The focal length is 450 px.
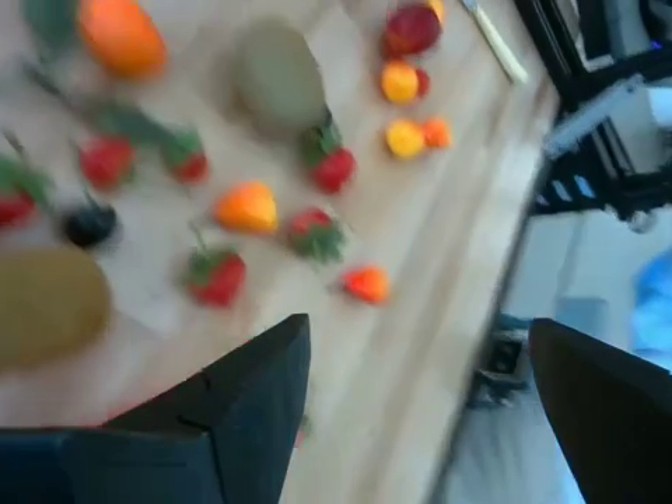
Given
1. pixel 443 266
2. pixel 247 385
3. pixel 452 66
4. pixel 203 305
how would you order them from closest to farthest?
1. pixel 247 385
2. pixel 203 305
3. pixel 443 266
4. pixel 452 66

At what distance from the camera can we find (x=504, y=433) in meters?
0.433

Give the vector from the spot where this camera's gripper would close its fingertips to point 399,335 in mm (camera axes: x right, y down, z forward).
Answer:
(34, 51, 274)

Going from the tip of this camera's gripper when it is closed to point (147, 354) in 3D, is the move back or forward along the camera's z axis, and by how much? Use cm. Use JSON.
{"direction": "forward", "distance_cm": 14.7}

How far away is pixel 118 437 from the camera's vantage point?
0.142 ft

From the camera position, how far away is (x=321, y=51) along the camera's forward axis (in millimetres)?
348

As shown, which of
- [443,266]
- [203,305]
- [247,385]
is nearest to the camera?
[247,385]

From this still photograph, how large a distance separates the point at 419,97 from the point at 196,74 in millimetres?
194

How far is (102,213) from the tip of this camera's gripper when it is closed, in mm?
183

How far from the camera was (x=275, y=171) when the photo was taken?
12.35 inches

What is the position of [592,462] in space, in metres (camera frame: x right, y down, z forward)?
(0.046, 0.038, 0.077)

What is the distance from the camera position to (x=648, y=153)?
0.793 m

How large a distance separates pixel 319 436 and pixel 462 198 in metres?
0.268

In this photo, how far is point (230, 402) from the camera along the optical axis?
0.067m

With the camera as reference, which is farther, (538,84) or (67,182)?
(538,84)

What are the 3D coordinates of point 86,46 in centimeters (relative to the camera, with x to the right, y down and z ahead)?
(-12.7, -10.5, 24.4)

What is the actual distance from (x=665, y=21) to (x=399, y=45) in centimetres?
57.1

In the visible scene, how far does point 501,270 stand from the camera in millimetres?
494

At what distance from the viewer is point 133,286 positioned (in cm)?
25.2

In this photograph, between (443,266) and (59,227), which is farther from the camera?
(443,266)

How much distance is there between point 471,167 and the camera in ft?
1.536

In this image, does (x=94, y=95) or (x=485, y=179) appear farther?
(x=485, y=179)

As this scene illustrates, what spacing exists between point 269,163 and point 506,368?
0.288 metres

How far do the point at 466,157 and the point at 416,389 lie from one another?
24.2cm

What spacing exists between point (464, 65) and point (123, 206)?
14.86 inches

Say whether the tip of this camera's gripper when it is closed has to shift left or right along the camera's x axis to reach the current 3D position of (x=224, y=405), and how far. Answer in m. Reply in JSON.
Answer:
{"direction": "left", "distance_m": 0.037}

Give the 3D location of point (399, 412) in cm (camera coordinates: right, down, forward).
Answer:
(5.4, 13.5, 37.5)
